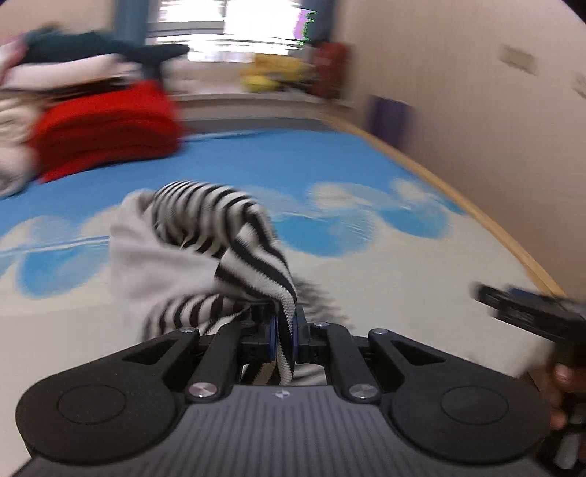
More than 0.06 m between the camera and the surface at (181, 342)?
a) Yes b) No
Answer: a
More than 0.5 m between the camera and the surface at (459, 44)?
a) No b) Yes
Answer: b
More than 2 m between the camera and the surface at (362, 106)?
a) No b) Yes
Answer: a
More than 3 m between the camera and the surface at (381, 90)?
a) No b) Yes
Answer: a
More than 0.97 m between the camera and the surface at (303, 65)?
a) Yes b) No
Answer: a
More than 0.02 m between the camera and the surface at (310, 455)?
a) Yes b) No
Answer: a
